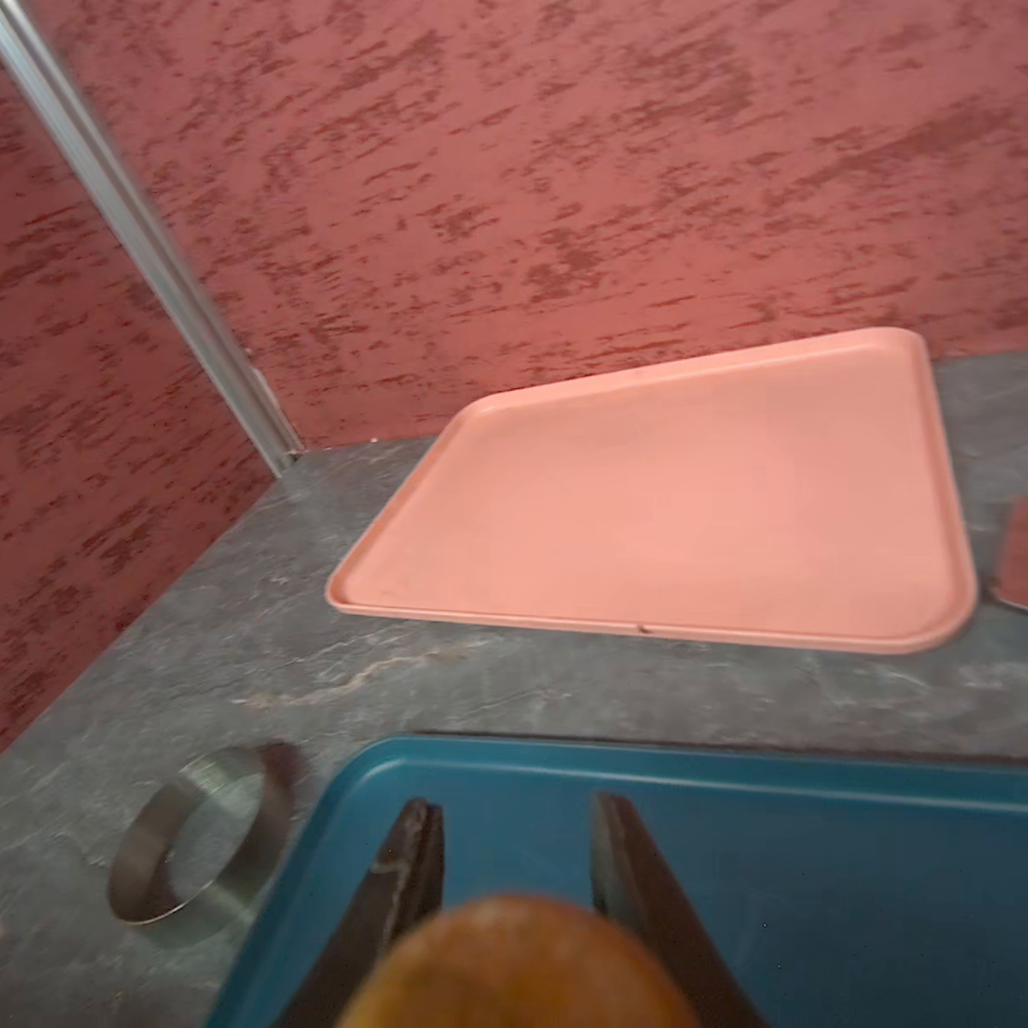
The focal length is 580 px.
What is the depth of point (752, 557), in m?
0.307
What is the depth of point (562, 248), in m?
0.462
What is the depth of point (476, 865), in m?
0.236
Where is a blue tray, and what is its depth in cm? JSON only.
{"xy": [899, 890], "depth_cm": 18.0}
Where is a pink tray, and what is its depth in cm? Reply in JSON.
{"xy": [722, 498], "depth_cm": 35.1}
